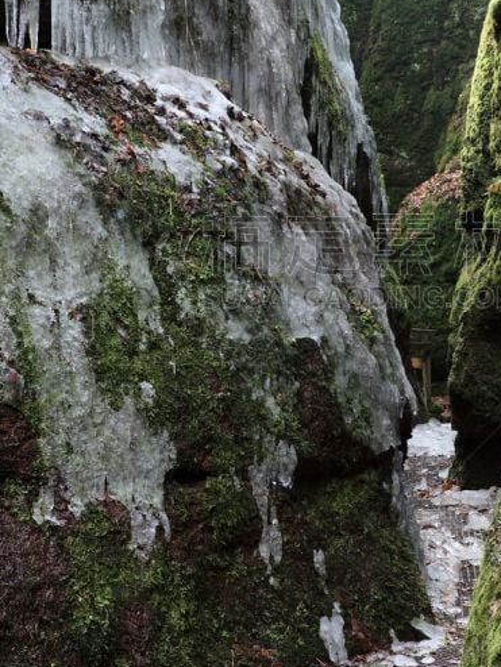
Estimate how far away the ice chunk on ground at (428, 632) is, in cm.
711.3
